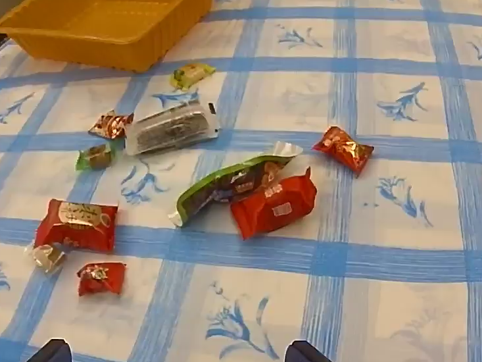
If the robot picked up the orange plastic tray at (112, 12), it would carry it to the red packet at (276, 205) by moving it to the right in the frame.
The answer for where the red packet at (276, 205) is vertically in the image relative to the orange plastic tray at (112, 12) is down.
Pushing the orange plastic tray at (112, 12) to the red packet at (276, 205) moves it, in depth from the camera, closer
